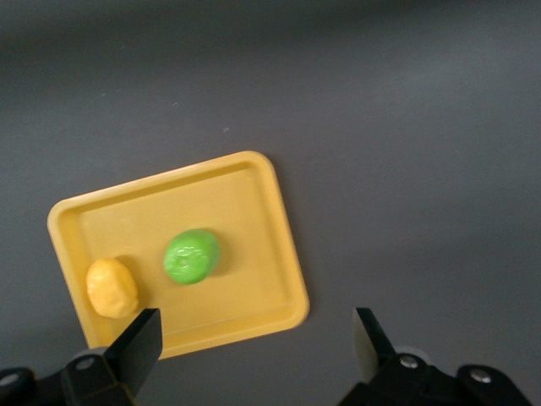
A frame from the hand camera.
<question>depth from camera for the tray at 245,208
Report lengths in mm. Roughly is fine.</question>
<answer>Approximately 474 mm</answer>
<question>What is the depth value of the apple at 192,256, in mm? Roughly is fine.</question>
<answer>Approximately 415 mm</answer>
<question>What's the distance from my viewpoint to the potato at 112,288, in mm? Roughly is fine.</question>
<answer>Approximately 432 mm</answer>
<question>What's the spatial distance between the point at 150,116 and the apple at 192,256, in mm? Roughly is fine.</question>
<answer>Approximately 209 mm</answer>
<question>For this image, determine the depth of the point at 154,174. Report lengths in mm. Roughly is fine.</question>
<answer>Approximately 470 mm</answer>
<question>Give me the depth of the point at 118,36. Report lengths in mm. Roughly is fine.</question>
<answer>Approximately 450 mm</answer>
